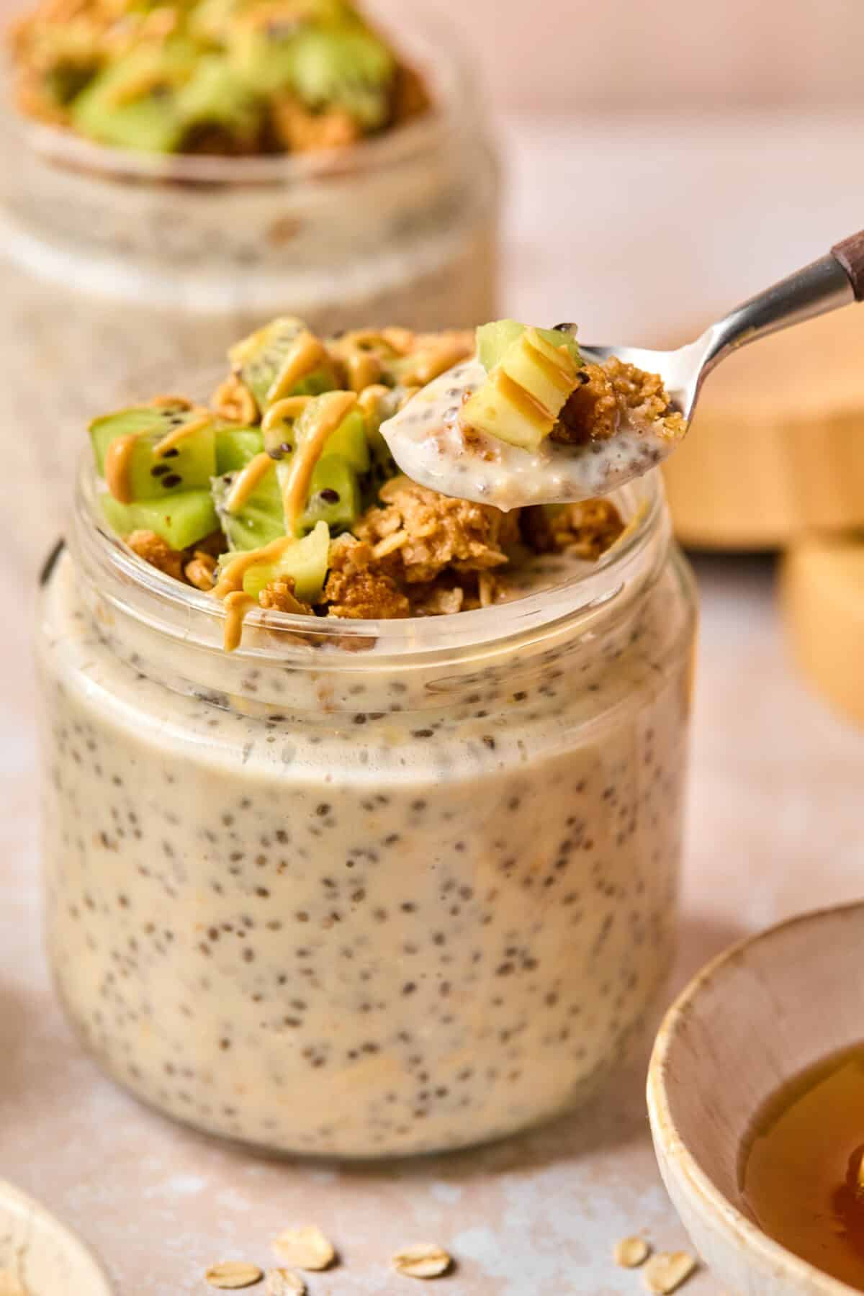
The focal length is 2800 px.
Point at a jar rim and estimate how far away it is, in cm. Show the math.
Pixel: (358, 634)
Endpoints: (109, 603), (664, 556)
Apparent size = sqrt((664 - 109)^2 + (603 - 556)^2) = 557 px
Physical size ≈ 7.0 cm
Distance from the camera = focal length * physical size / apparent size = 2800 * 7.0 / 557 = 35.2 cm
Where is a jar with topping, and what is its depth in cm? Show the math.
Pixel: (366, 844)
Endpoints: (50, 885), (682, 797)
Apparent size = sqrt((682 - 50)^2 + (885 - 797)^2) = 638 px
Physical size ≈ 8.3 cm
Distance from the camera = focal length * physical size / apparent size = 2800 * 8.3 / 638 = 36.4 cm
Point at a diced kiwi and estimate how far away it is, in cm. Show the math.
Pixel: (523, 392)
Endpoints: (489, 434), (560, 346)
Apparent size = sqrt((560 - 489)^2 + (434 - 346)^2) = 113 px
Physical size ≈ 1.4 cm
Distance from the camera = focal length * physical size / apparent size = 2800 * 1.4 / 113 = 34.7 cm
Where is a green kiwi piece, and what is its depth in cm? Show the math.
Pixel: (142, 458)
Endpoints: (90, 427), (215, 469)
Apparent size = sqrt((215 - 90)^2 + (469 - 427)^2) = 132 px
Physical size ≈ 1.7 cm
Distance from the camera = focal length * physical size / apparent size = 2800 * 1.7 / 132 = 36.1 cm
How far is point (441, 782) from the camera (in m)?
0.349
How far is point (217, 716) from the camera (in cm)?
35.6
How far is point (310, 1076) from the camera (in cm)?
36.9
